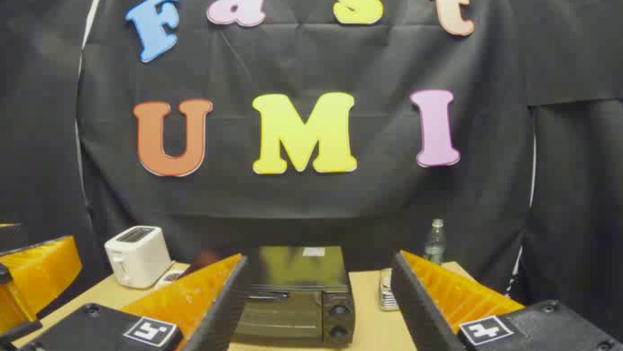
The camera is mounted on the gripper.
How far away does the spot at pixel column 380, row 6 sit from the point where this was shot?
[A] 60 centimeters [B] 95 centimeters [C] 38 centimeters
B
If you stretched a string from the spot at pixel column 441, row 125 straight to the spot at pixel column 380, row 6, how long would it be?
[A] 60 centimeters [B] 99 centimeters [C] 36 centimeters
A
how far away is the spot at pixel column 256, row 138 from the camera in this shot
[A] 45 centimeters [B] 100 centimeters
B
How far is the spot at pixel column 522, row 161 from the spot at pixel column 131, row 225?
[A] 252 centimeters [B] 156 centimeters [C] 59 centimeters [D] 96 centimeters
B
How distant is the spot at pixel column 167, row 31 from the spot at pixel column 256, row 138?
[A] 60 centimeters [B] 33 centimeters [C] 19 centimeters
A
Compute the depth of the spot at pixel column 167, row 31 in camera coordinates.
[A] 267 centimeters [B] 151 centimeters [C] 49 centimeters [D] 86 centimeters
D
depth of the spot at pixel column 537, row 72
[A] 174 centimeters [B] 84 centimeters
B
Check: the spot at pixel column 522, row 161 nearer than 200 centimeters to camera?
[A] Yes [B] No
A
